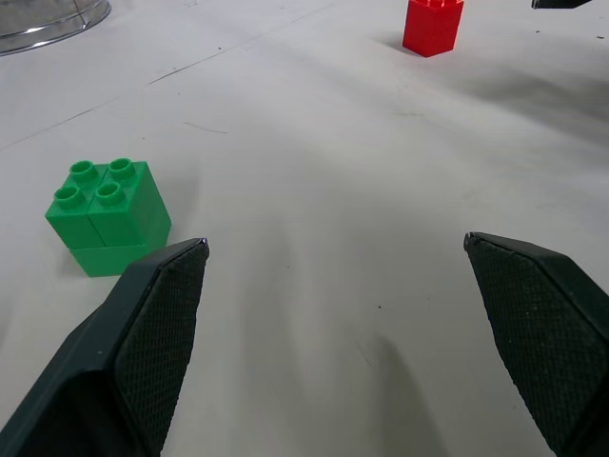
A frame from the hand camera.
Quick one: the spot at pixel 92,35 or the red cube located at 432,24, which is farther out from the camera? The spot at pixel 92,35, I'd say.
What's the extra depth of the spot at pixel 322,356 beyond the spot at pixel 133,382? I need it in cm. Approximately 6.8 cm.
camera to the green cube located at 108,216 distance pls
I need it in cm. Estimated at 13.6 cm.
Can you tell if the spot at pixel 249,378 is closer to the camera than the spot at pixel 136,120? (Y/N) Y
From this vantage point, how far off is the spot at pixel 84,170? I need it in cm. Roughly 14.9 cm from the viewpoint.
